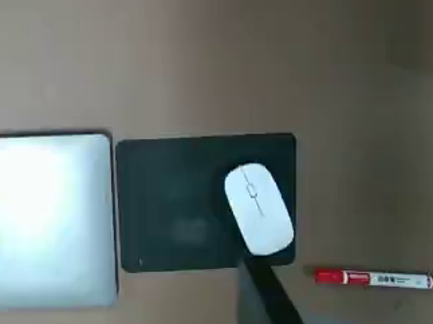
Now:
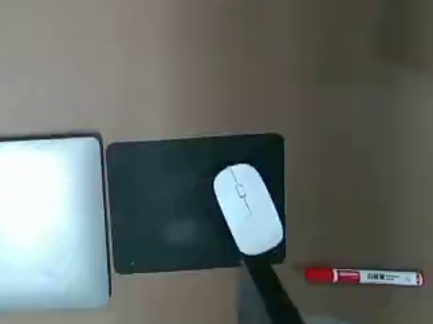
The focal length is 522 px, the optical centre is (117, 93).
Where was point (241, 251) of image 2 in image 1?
[251, 251]
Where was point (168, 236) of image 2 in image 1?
[176, 235]
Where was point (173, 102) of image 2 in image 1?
[184, 100]
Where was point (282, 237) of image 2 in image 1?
[292, 238]
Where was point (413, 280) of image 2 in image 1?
[424, 283]
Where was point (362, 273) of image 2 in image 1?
[372, 276]
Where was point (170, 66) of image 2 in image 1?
[182, 63]
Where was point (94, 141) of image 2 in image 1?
[104, 138]
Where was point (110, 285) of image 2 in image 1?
[118, 283]
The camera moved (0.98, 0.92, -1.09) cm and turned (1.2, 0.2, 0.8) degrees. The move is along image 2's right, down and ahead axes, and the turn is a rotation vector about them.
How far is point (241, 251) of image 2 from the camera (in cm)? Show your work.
In image 1: (251, 251)
Lens distortion: small
With the camera's turn undone = (251, 251) rotated by (-1.2, -0.2, -0.8) degrees = (252, 261)
Shift in x = 252 - 241 = 11 px
Pixels from centre = 252 - 117 = 135 px
Depth = (focal length * move right - pixels from centre * move ahead) / shift = (522 * 0.98 - 135 * (-1.09)) / 11 = (511.56 - (-147.15)) / 11 = 658.71 / 11 = 59.9 cm
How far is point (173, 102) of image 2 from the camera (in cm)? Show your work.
In image 1: (184, 100)
Lens distortion: small
With the camera's turn undone = (184, 100) rotated by (-1.2, -0.2, -0.8) degrees = (182, 110)
Shift in x = 182 - 173 = 9 px, too small to triangulate
Estimated depth ~ 60.2 cm
